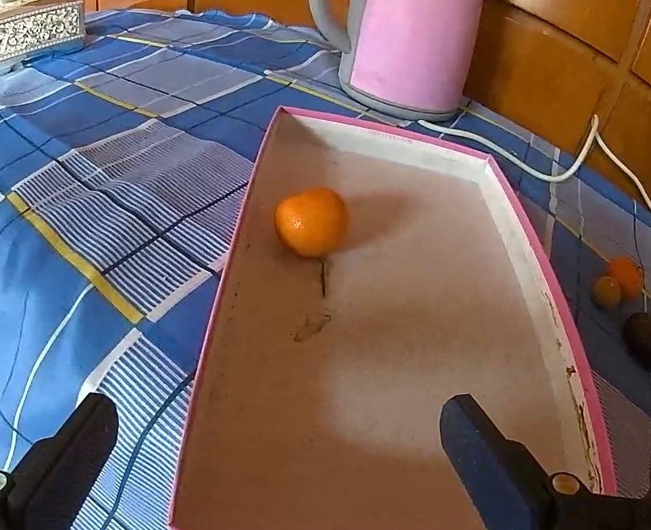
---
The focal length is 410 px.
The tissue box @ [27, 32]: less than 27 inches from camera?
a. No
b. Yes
b. Yes
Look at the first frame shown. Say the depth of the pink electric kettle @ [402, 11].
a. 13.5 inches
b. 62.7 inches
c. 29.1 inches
a. 13.5 inches
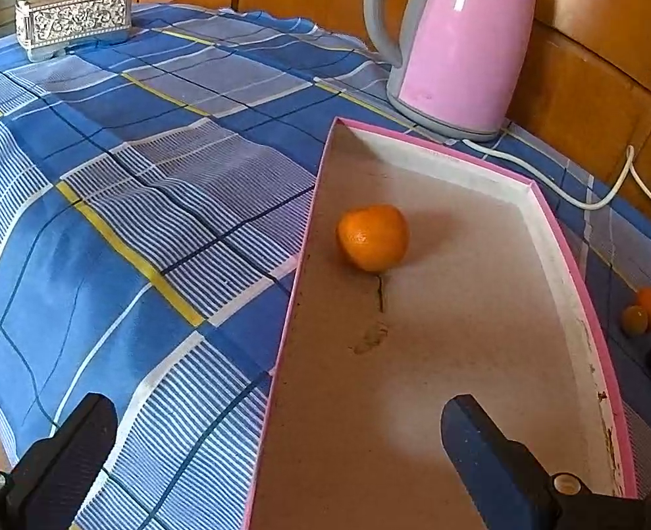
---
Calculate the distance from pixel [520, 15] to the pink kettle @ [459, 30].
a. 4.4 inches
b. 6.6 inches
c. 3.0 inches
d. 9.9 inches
c. 3.0 inches
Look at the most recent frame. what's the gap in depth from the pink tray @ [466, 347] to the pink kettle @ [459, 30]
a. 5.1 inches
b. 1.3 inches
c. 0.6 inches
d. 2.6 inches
a. 5.1 inches
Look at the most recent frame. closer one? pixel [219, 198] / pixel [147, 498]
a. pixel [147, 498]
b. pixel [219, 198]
a. pixel [147, 498]
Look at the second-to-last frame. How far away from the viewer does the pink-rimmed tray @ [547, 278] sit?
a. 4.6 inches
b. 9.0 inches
b. 9.0 inches
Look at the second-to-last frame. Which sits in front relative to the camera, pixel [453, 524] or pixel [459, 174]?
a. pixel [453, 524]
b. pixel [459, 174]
a. pixel [453, 524]
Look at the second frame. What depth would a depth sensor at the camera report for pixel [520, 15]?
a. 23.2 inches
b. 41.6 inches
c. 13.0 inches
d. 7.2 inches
c. 13.0 inches
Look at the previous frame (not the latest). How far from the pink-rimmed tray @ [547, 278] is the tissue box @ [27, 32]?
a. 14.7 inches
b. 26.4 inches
b. 26.4 inches
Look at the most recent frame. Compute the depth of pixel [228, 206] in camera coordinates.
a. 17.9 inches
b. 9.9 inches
b. 9.9 inches
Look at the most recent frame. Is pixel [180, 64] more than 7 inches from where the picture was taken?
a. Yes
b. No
a. Yes
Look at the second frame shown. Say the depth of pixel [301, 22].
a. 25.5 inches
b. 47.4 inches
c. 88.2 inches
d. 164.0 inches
a. 25.5 inches
